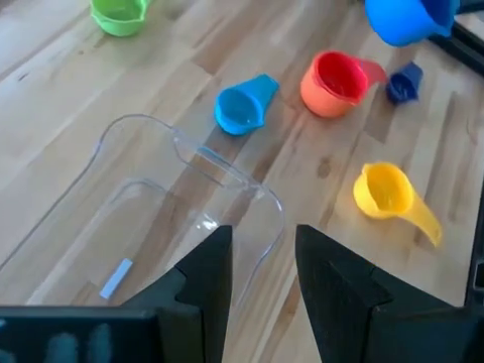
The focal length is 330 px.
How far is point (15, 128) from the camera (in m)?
0.349
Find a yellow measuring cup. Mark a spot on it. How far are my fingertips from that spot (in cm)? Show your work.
Where the fingertips would meet: at (268, 241), depth: about 11.0 cm
Yellow measuring cup: at (387, 198), depth: about 44.0 cm
Forward = object depth - fingertip depth = 44.0 - 11.0 = 33.0 cm
Right of the fingertips: about 19.2 cm
Down from the fingertips: about 0.0 cm
Total distance = sqrt(forward^2 + right^2 + down^2) = sqrt(33.0^2 + 19.2^2 + 0.0^2) = 38.2 cm
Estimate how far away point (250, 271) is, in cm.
36.7
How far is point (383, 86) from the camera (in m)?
0.549
